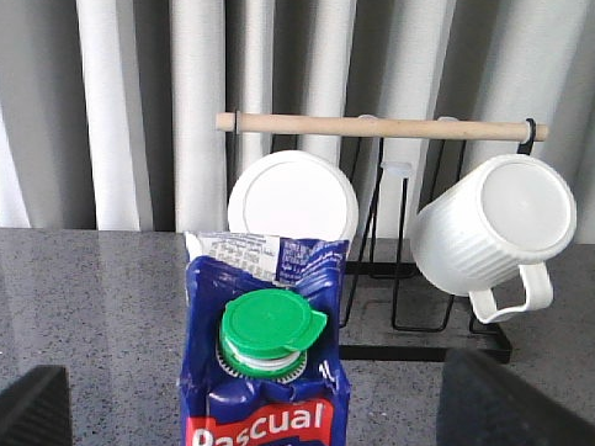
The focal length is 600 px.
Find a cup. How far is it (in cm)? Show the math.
Location: (506, 219)
Opposite edges: (442, 290), (569, 192)
Size in pixels = sqrt((569 - 442)^2 + (290 - 192)^2) = 160 px
True size: about 11.2 cm
Distance = focal length * true size / size in pixels = 600 * 11.2 / 160 = 42.0 cm
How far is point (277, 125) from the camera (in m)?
0.441
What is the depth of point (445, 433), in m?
0.104
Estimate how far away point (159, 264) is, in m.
0.587
